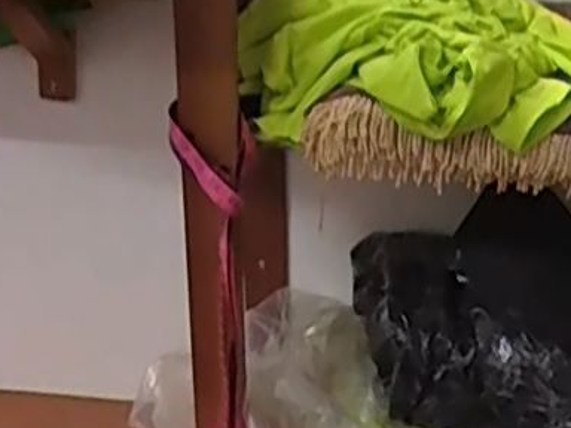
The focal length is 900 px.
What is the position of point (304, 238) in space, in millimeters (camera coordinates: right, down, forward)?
(26, 34, 1240)

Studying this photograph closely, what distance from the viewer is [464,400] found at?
39.54 inches

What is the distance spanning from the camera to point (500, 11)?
98.9cm

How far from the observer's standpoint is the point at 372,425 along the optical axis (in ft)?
3.389

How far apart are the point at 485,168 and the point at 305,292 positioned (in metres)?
0.475

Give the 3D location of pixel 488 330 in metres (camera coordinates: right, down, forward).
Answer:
(0.224, 0.129, 0.986)

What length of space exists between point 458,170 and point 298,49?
0.206 m

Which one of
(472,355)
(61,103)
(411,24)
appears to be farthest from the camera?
(61,103)

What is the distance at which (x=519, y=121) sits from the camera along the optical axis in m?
0.826

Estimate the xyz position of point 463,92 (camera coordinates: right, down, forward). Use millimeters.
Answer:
(162, -110, 818)

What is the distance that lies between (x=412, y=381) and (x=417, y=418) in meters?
0.067

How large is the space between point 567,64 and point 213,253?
408mm

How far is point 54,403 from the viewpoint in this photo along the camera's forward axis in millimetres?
1372

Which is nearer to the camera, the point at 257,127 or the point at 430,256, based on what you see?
the point at 257,127

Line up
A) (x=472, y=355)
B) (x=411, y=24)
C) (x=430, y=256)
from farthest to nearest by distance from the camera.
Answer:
(x=430, y=256), (x=472, y=355), (x=411, y=24)

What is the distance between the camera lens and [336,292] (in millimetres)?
1301

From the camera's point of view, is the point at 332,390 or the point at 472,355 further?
the point at 332,390

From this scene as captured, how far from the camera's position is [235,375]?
3.163 feet

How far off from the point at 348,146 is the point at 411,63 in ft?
0.318

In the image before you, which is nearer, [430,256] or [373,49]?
[373,49]

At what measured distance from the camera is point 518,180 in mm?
873

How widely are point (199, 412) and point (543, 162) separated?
460 millimetres

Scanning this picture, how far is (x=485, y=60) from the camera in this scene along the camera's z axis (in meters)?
0.807
